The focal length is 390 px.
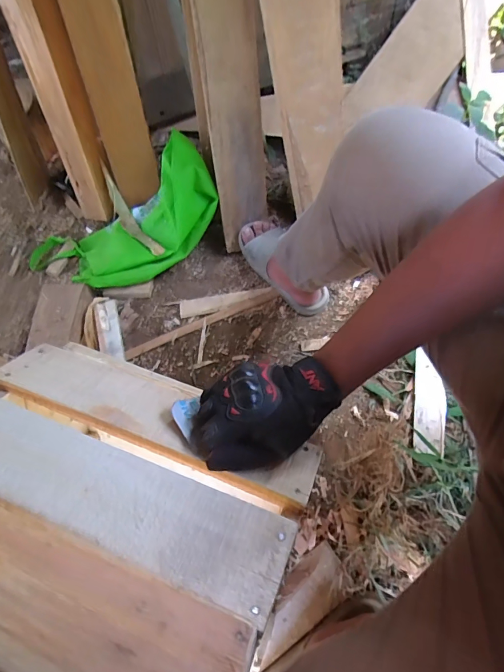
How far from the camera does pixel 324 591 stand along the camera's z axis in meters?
0.67

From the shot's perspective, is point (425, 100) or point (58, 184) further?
point (58, 184)

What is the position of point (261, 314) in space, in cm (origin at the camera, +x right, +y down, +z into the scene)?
(2.3, -5.5, 96.1)

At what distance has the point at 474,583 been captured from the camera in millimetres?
317

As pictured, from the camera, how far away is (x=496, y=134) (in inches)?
38.13

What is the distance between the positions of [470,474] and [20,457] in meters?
0.70

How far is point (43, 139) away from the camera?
1280 millimetres

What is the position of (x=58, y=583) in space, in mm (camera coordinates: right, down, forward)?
(-140, 178, 278)

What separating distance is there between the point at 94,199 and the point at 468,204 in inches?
40.43

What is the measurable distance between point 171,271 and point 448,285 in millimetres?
795

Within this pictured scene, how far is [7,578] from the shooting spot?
0.28 m

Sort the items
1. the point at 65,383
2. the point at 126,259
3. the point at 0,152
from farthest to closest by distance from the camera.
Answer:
the point at 0,152, the point at 126,259, the point at 65,383

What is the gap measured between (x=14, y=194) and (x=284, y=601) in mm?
1445

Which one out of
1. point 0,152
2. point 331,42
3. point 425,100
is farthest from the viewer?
point 0,152

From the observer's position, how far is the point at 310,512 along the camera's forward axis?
2.433 ft

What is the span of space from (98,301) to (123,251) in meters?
0.15

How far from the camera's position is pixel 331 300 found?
0.95 m

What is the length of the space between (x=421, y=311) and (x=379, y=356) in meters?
0.06

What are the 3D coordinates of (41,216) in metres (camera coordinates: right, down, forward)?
(-0.669, -0.379, 1.225)

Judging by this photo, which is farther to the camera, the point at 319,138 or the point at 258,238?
the point at 258,238

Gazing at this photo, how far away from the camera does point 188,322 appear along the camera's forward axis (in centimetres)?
96.1

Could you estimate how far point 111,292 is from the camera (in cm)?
98.9

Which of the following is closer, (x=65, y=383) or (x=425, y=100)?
(x=65, y=383)
